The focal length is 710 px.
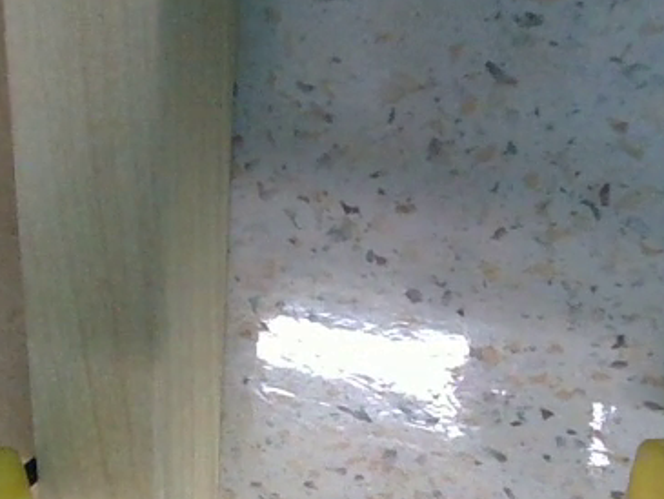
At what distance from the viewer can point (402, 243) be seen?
3.97 inches

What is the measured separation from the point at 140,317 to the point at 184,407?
0.02 metres

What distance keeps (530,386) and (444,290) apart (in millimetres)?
20

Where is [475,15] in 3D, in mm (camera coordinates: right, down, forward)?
(18, -29, 88)

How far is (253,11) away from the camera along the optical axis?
0.302 ft

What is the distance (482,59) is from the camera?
90 mm

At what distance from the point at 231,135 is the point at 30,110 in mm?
30

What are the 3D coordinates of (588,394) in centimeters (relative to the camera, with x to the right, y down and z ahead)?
(3.7, 2.1, 10.5)

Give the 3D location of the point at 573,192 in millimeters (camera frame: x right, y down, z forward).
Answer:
(32, -8, 94)

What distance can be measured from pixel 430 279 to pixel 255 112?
3.4 centimetres

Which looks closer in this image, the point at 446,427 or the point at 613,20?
the point at 613,20

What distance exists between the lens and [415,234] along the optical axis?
0.10 m

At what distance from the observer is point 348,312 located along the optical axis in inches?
4.18

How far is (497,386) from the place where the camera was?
0.11 meters

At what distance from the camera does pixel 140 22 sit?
0.07m

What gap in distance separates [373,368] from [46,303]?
4.9cm

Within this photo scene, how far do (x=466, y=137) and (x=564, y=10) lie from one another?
20 mm

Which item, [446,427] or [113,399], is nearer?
[113,399]

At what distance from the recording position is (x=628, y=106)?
0.09 meters

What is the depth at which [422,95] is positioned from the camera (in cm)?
9.3

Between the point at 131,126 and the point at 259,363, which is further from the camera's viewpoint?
the point at 259,363
